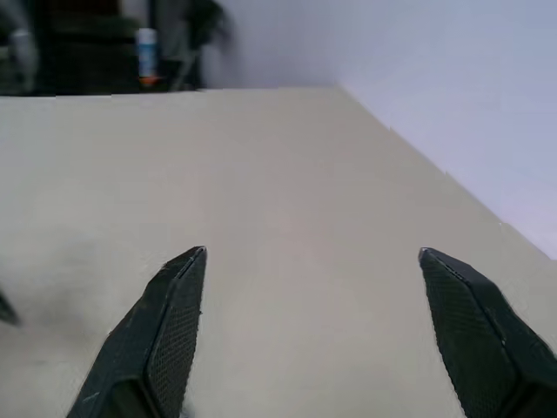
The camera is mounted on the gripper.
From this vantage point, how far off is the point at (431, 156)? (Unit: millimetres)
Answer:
738 mm
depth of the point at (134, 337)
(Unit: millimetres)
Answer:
67 mm
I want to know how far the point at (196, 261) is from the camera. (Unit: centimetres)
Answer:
9.7 cm
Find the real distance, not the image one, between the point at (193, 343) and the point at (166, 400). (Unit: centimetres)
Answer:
2.3 cm
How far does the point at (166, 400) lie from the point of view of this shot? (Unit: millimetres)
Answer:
70 mm
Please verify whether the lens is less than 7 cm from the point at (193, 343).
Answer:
no
